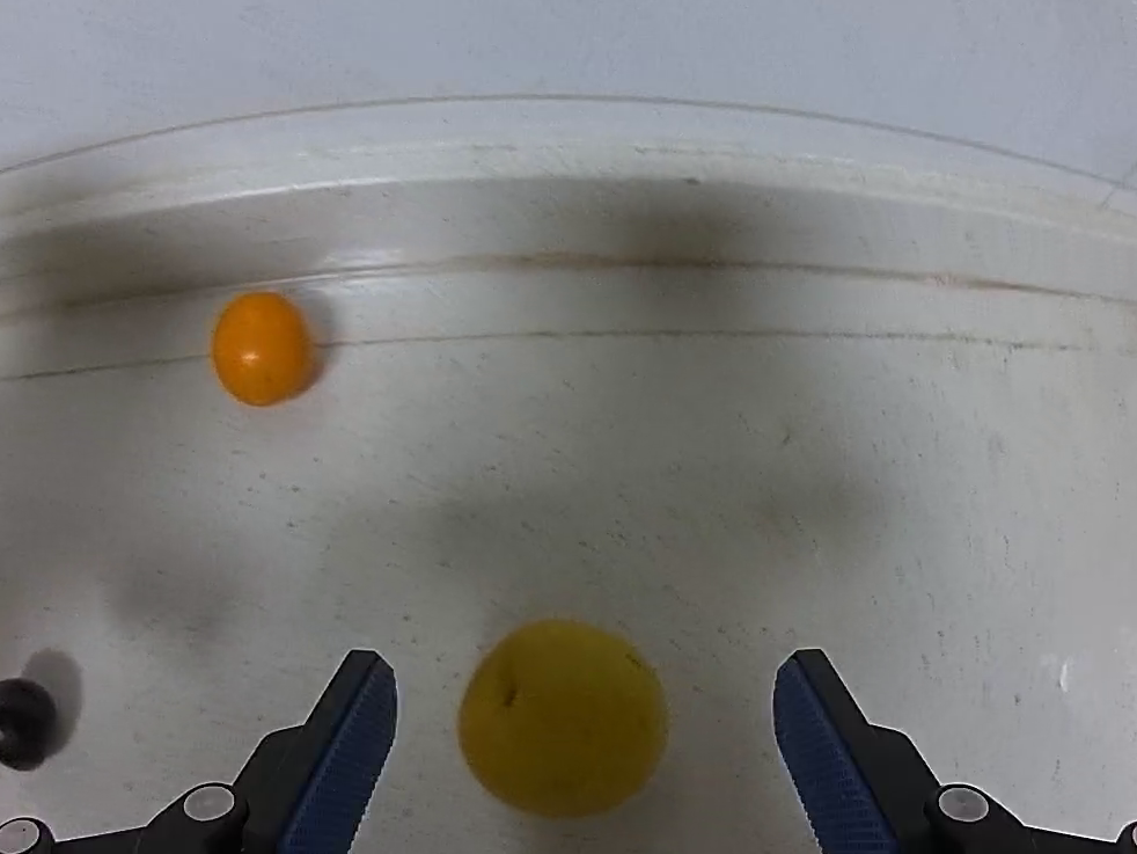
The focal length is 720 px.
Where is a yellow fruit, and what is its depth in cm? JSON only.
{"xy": [560, 717], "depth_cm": 14.4}
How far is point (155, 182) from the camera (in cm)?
18.4
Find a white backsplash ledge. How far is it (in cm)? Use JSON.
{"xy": [576, 159], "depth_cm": 20.2}
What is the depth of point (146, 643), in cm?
17.9
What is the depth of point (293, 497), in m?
0.20
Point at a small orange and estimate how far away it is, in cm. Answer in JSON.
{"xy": [263, 350], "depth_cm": 19.0}
